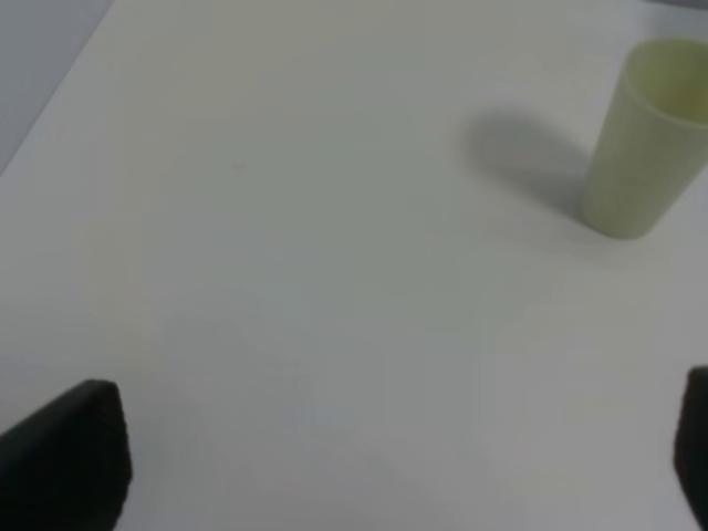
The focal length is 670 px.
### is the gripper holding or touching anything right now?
nothing, the gripper is empty

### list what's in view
A pale yellow-green cup on a white surface, plus two dark gripper fingers at the bottom edges.

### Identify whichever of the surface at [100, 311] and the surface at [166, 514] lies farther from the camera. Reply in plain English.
From the camera's viewpoint, the farther of the surface at [100, 311] and the surface at [166, 514] is the surface at [100, 311].

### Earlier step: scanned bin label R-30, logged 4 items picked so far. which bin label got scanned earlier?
The bin label scanned was R-30.

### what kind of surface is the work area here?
It's a plain, smooth white surface, like a tabletop.

